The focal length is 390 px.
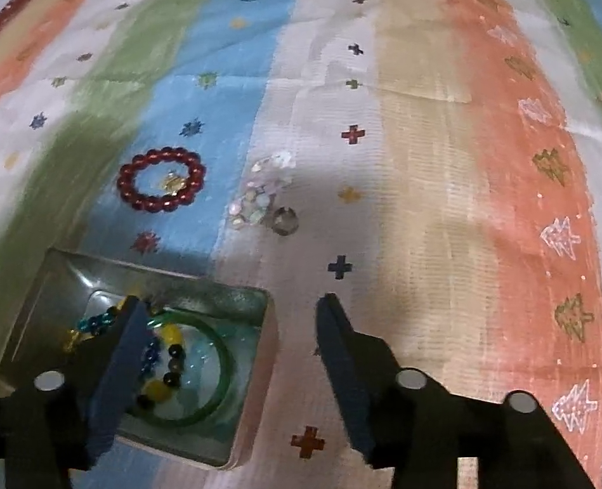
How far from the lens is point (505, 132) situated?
31.1cm

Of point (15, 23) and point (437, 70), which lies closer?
point (437, 70)

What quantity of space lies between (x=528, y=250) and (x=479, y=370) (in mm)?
103

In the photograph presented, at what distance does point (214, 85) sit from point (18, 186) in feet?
0.71

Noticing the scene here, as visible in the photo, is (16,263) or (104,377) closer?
(104,377)

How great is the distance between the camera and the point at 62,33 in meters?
0.42

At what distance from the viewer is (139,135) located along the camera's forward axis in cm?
32.2

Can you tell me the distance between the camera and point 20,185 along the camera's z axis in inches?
11.69

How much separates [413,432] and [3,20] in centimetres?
81.7

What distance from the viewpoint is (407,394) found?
0.247ft

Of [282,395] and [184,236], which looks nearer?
[282,395]

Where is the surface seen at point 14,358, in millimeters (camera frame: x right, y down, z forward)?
(-159, 70, 171)

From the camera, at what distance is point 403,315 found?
0.798 ft

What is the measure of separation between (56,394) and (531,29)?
0.58m

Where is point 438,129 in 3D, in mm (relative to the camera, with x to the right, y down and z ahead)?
(121, -95, 311)

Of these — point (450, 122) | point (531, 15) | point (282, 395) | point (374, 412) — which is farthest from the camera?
point (531, 15)

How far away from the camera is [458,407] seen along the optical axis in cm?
7.1

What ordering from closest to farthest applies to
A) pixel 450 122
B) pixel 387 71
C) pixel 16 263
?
pixel 16 263, pixel 450 122, pixel 387 71

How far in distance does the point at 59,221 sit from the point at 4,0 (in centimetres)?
65.0

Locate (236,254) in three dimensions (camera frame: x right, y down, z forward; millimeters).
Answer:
(-45, 7, 269)

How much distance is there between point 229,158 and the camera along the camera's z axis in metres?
0.31

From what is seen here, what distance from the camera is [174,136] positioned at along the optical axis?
0.32m

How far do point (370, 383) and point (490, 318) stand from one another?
7.88 inches
